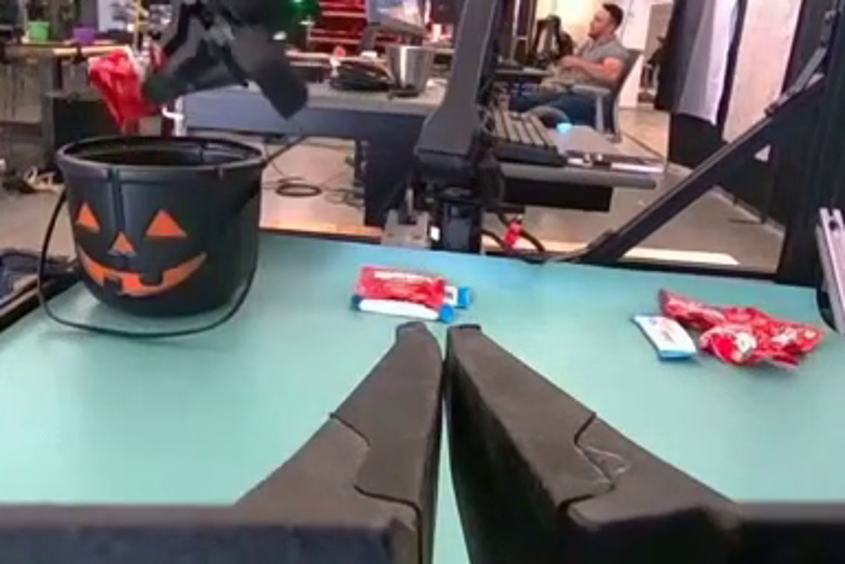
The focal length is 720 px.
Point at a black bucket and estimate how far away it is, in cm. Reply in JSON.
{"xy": [163, 190], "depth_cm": 55.0}
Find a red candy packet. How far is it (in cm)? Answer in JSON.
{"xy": [751, 338], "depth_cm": 60.5}
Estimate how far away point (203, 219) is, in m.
0.574
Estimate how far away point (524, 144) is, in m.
1.126
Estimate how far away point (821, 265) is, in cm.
74.4
